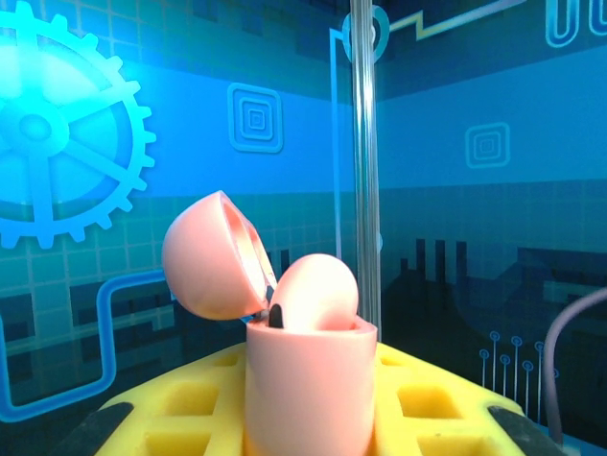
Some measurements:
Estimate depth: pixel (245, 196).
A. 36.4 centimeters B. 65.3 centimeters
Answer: B
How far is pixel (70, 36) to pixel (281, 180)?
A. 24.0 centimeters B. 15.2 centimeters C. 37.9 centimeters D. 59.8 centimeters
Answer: C
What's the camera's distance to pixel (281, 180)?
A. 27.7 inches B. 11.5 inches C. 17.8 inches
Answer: A
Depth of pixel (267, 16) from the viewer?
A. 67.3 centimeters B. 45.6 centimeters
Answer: A
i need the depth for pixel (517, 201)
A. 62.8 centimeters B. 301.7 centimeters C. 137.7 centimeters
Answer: A
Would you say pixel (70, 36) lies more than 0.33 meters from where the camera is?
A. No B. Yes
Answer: B
